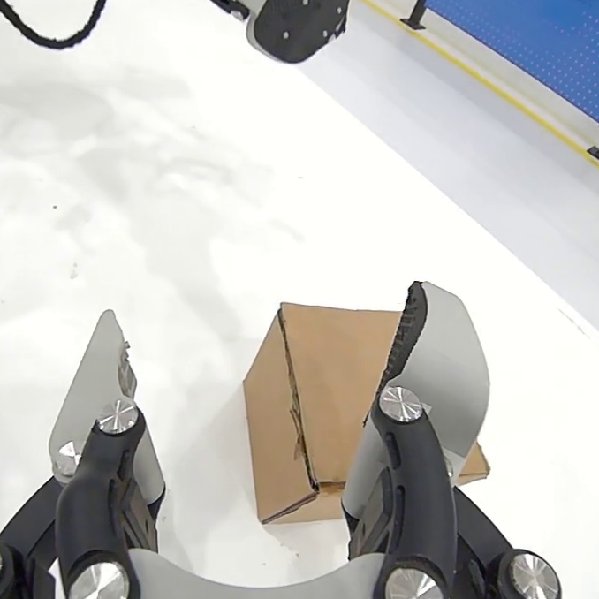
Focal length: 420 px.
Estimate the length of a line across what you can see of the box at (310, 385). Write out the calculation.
Physical size ≈ 10.6 cm
Edge pixels: (270, 522), (334, 308)
Size in the image = √((334 − 270)² + (522 − 308)²) = 223 px
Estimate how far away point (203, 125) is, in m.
0.397
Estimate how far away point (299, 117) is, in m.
0.440
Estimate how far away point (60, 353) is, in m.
0.246
